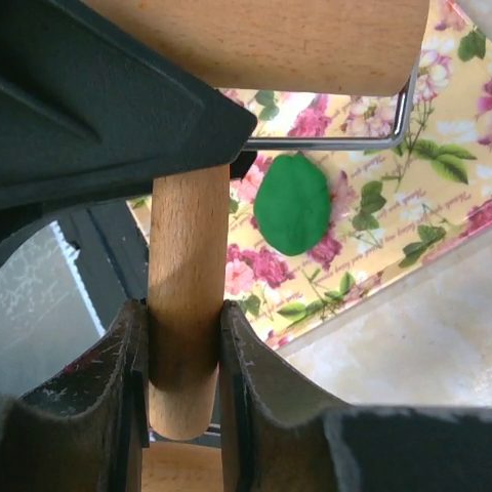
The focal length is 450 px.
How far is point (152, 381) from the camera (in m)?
0.08
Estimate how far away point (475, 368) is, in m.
0.29
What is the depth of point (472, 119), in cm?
27.4
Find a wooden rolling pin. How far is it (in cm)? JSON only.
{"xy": [277, 36], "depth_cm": 9.9}
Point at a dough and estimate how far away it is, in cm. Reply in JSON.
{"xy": [292, 203], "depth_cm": 33.8}
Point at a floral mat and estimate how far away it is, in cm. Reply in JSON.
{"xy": [431, 205], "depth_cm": 29.2}
